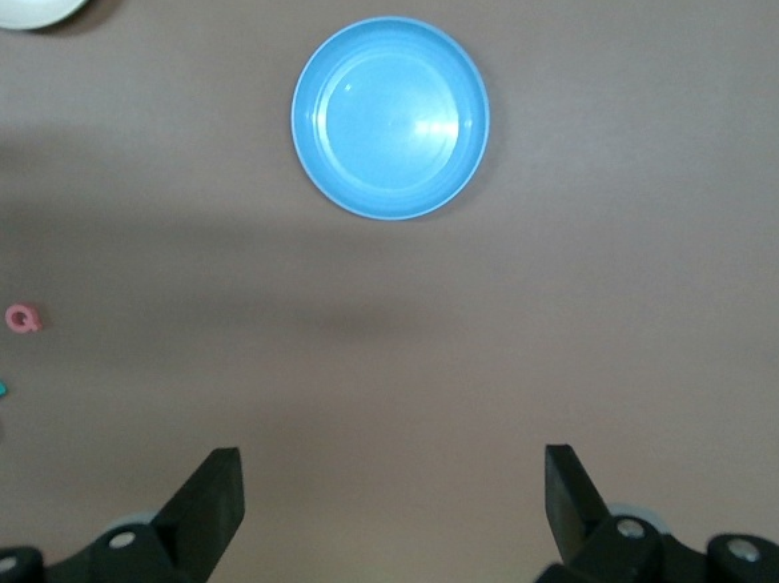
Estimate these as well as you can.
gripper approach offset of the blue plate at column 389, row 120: 39.0 centimetres
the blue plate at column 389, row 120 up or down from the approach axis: up
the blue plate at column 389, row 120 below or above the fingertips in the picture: above
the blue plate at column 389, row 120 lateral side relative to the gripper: left
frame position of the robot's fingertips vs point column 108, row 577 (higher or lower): higher
